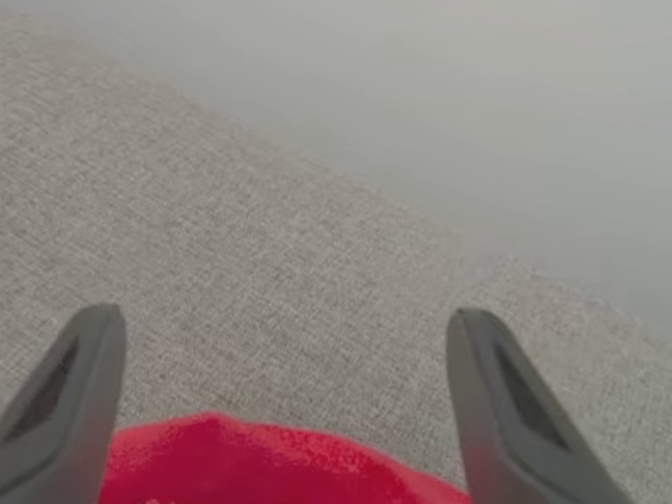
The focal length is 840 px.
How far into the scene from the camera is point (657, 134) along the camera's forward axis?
1.171 feet

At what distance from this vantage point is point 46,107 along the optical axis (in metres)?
0.268

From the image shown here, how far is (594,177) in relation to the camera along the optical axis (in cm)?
38.5

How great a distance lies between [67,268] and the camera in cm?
24.2

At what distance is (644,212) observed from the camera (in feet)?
1.275

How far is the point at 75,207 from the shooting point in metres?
0.256

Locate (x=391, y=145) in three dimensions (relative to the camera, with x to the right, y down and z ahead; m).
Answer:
(0.027, -0.053, 0.422)

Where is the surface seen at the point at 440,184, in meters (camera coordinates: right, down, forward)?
(0.052, -0.034, 0.427)

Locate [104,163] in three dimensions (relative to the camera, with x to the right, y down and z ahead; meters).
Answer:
(-0.074, -0.028, 0.262)

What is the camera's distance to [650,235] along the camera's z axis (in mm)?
396

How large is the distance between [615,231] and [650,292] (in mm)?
41

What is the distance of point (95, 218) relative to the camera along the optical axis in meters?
0.254

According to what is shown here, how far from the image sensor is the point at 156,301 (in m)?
0.237

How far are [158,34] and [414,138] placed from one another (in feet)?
0.482
